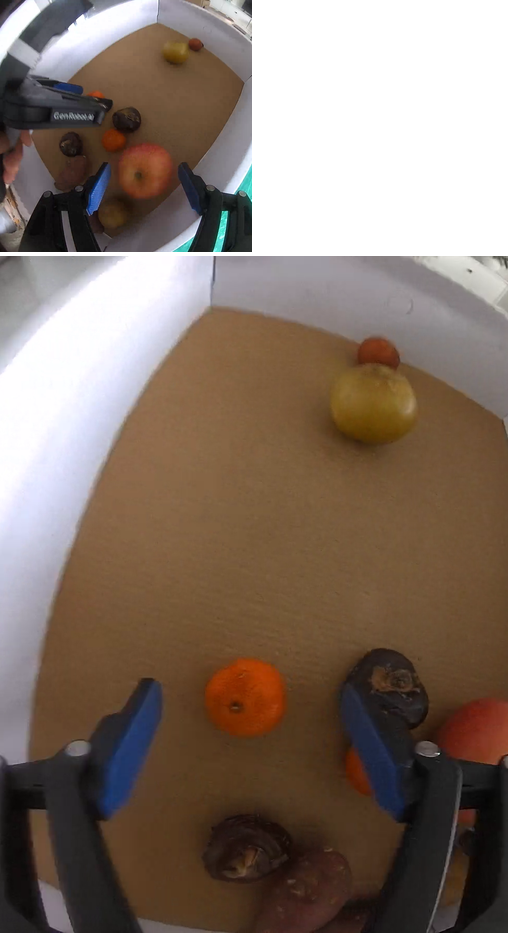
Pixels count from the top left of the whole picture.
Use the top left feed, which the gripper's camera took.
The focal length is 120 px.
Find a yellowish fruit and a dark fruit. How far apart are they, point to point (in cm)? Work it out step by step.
Yellowish fruit: pixel (111, 216), depth ≈ 13.1 cm
Dark fruit: pixel (126, 119), depth ≈ 15.5 cm
Offset in the image plane ≈ 13.5 cm
Depth offset = 15.5 - 13.1 = 2.4 cm
Straight-line distance = sqrt(offset in the image plane^2 + depth offset^2) = sqrt(13.5^2 + 2.4^2) = 13.7 cm
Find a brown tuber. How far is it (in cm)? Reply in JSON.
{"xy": [72, 172], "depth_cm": 14.3}
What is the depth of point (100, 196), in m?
0.083
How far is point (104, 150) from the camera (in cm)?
17.1
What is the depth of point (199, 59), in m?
0.193
